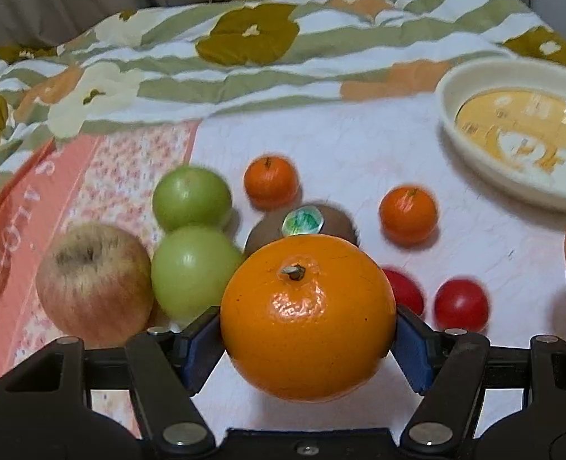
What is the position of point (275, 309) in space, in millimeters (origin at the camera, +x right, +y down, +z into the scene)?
(-2, 23, 121)

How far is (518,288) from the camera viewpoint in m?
0.217

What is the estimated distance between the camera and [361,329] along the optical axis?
11.9cm

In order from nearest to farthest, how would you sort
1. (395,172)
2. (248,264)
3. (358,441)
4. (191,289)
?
(358,441), (248,264), (191,289), (395,172)

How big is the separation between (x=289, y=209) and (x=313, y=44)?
69.0 centimetres

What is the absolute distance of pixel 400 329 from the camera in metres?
0.127

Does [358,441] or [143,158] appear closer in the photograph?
[358,441]

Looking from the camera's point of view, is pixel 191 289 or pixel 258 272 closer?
pixel 258 272

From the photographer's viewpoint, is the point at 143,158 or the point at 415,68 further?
the point at 415,68

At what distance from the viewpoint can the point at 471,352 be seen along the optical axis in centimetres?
9.0

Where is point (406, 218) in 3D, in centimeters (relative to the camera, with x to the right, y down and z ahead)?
(7.3, -0.6, 23.9)

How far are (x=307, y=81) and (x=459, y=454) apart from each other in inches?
30.25

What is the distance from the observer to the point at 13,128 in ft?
2.905

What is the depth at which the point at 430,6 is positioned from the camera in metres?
0.954

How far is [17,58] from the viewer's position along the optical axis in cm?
112.9

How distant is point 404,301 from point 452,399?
0.137 metres

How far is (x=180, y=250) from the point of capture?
21.4 centimetres

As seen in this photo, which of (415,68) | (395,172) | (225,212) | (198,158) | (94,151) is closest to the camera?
(225,212)

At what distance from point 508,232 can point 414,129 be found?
0.126 m

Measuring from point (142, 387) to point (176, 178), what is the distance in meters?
0.195

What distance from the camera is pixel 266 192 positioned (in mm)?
279

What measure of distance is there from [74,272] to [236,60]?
2.591ft

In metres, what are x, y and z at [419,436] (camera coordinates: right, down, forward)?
(0.022, 0.035, 0.061)
